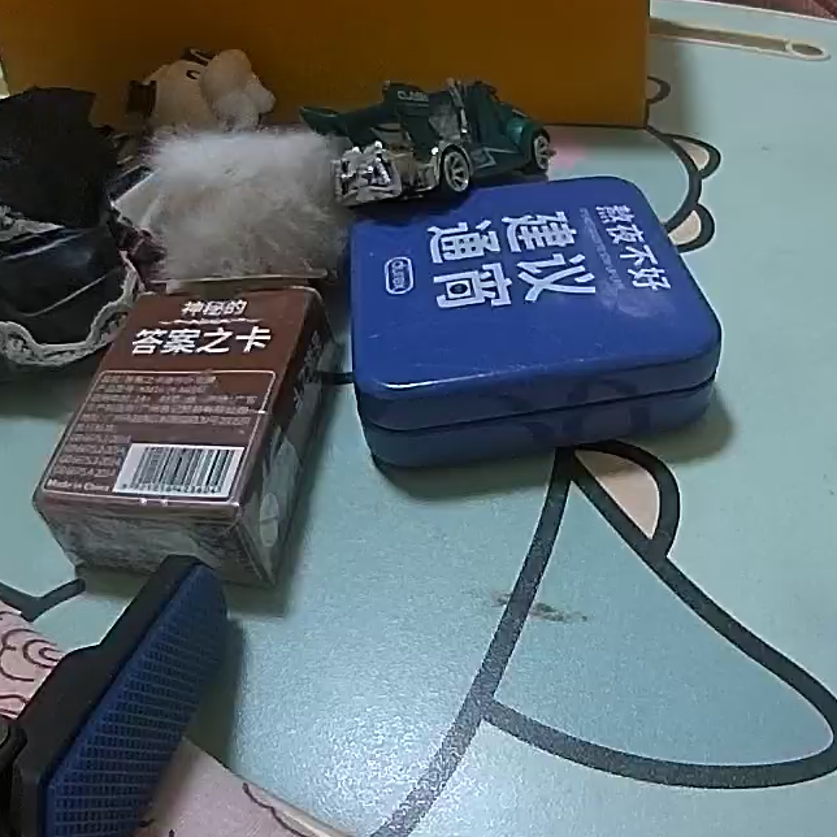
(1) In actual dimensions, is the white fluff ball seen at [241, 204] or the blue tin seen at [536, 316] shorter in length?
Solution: the white fluff ball
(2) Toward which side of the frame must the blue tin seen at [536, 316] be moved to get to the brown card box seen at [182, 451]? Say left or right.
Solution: left
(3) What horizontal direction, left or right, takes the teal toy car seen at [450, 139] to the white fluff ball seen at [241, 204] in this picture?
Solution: left
